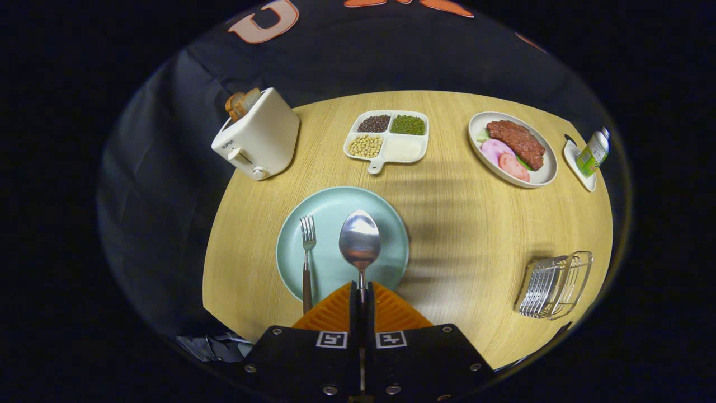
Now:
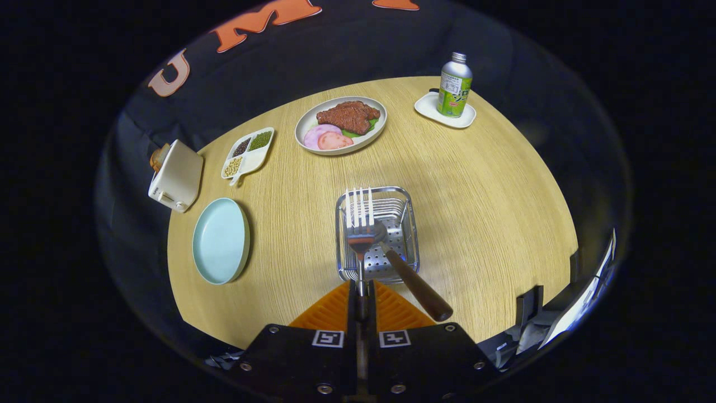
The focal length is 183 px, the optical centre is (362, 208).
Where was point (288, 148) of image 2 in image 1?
[452, 151]
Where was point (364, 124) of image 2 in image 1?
[540, 161]
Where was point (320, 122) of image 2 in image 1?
[491, 135]
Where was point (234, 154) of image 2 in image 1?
[361, 128]
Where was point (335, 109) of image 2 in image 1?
[506, 127]
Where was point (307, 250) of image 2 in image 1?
[476, 286]
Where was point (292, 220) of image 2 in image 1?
[466, 248]
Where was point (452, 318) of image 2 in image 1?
[531, 345]
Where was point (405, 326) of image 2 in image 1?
on the gripper
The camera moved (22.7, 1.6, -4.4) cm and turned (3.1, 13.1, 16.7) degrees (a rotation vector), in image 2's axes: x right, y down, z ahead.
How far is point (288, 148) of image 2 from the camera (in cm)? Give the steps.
In image 1: (452, 151)
Lens distortion: too large to triangulate
Estimated depth ≈ 37.0 cm
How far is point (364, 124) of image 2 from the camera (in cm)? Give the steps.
In image 1: (540, 161)
Lens distortion: too large to triangulate
Estimated depth ≈ 32.7 cm
